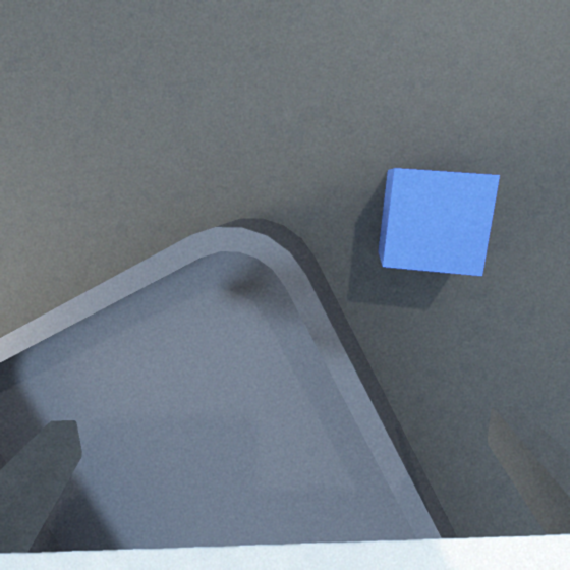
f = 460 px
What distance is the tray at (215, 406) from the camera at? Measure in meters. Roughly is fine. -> Approximately 0.19 m.
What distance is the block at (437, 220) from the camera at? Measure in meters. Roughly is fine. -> Approximately 0.14 m.
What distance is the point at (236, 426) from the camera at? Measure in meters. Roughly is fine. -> Approximately 0.19 m.
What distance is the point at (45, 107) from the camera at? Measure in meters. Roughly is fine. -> Approximately 0.18 m.
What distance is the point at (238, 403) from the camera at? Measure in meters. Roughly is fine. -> Approximately 0.19 m.
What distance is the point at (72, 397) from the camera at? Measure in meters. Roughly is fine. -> Approximately 0.20 m.
